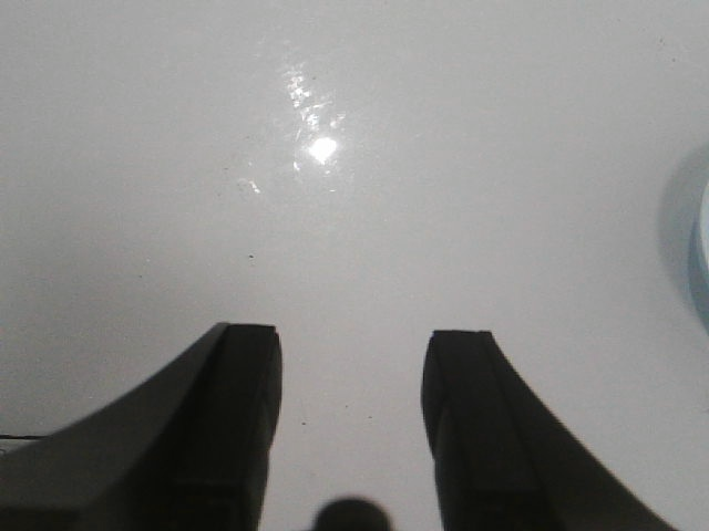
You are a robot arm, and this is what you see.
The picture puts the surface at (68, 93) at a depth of four hundred eleven millimetres.
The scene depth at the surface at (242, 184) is three hundred eighty-five millimetres.
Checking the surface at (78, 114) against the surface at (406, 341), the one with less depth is the surface at (406, 341).
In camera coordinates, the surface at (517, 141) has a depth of three hundred ninety-eight millimetres.
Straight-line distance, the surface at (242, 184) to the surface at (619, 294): two hundred sixty-six millimetres.
